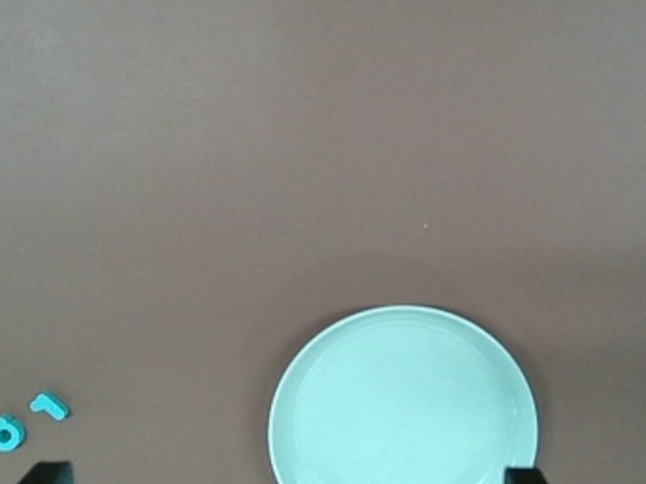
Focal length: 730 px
- the spot at pixel (x=339, y=183) z-depth (centimetres): 53.6
- the spot at pixel (x=44, y=451) depth (centimetres): 58.1
- sensor-to-spot at pixel (x=4, y=95) distance (centimetres): 53.7
